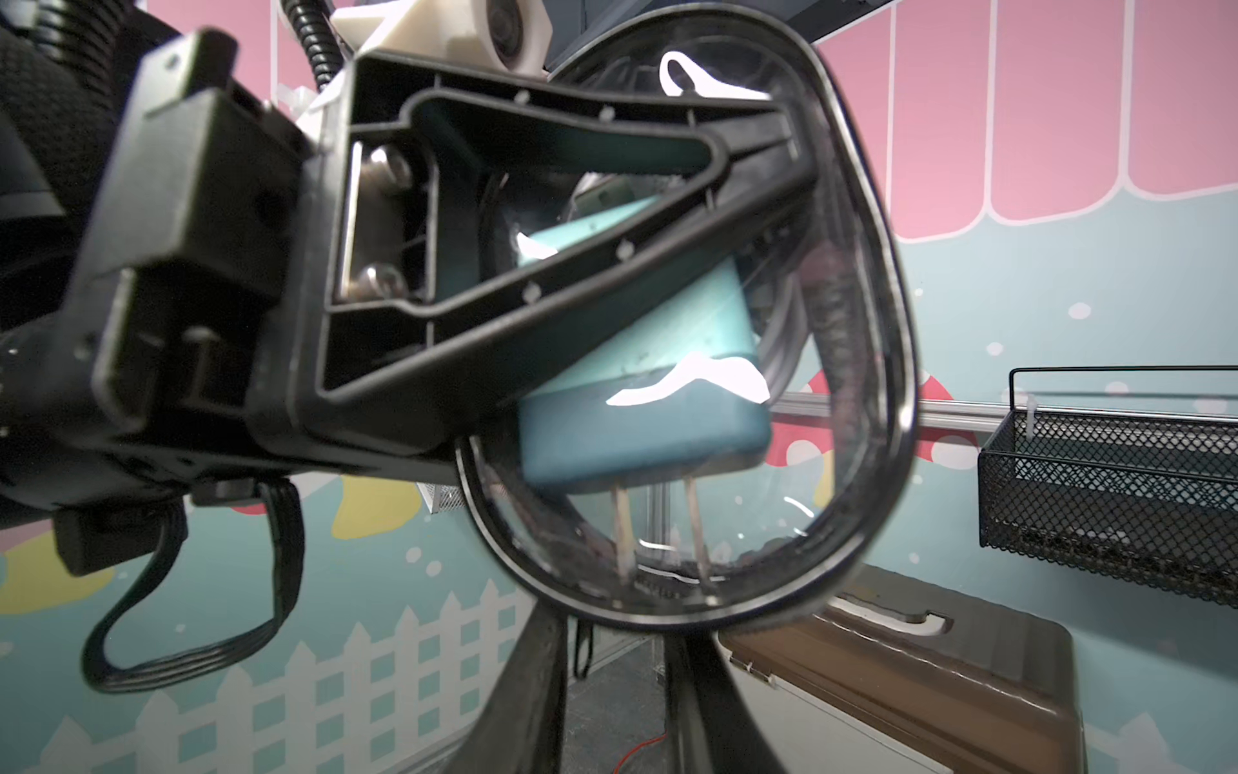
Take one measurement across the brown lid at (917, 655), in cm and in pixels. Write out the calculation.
Actual size ≈ 17.1 cm
Endpoints: (892, 737), (939, 587)
Size in the image = sqrt((939 - 892)^2 + (737 - 587)^2) = 157 px
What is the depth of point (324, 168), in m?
0.065
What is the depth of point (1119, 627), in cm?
43.2
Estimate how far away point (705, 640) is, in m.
0.077
